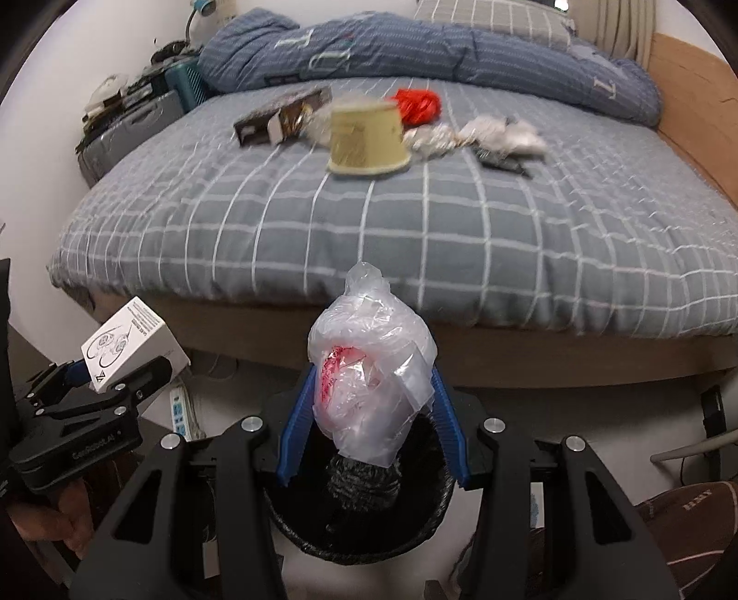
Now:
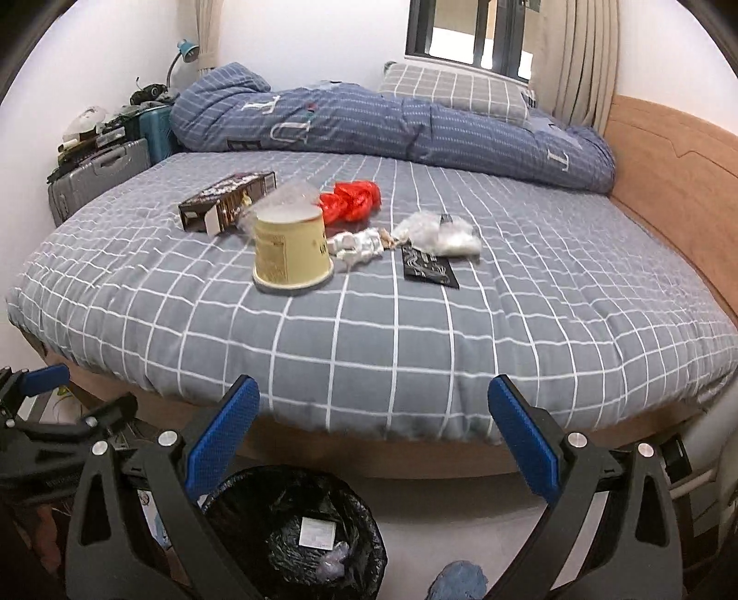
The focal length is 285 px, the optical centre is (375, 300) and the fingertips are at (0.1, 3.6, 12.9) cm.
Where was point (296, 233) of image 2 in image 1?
[375, 120]
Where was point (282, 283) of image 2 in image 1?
[364, 167]
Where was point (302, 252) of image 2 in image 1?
[382, 138]
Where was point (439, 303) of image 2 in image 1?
[518, 190]
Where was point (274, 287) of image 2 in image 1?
[354, 173]
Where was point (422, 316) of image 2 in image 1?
[506, 198]
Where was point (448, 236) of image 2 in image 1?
[515, 136]
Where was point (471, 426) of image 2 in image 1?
[557, 309]
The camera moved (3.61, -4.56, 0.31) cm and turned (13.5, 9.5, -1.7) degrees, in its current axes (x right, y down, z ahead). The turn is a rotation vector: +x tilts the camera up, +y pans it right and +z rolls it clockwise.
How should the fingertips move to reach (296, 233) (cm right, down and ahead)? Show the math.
In image 1: (375, 120)
Lens distortion: too large to triangulate
Depth ≈ 23.6 cm
Right of the camera ≈ -6.9 cm
Down from the camera ≈ -5.8 cm
From the fingertips = (right, down, depth) − fingertips = (-6.9, -5.8, 23.6) − (0.1, 3.6, 12.9) = (-7.0, -9.4, 10.7) cm
Between the fingers? no
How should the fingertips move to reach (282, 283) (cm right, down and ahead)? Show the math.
In image 1: (364, 167)
Lens distortion: too large to triangulate
Depth ≈ 25.3 cm
Right of the camera ≈ -8.6 cm
Down from the camera ≈ -1.6 cm
From the fingertips = (right, down, depth) − fingertips = (-8.6, -1.6, 25.3) − (0.1, 3.6, 12.9) = (-8.7, -5.2, 12.4) cm
Between the fingers? no
